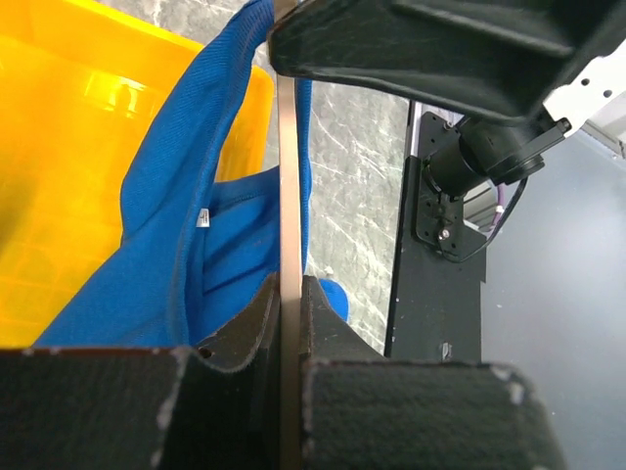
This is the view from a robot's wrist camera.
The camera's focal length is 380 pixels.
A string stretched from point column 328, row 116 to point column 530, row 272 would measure 335 mm.
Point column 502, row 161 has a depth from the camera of 371 mm.
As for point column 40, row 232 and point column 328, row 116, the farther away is point column 328, row 116.
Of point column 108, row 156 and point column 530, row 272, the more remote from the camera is point column 530, row 272.
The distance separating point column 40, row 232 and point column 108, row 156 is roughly 82 mm.
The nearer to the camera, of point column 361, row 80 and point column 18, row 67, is point column 361, row 80.
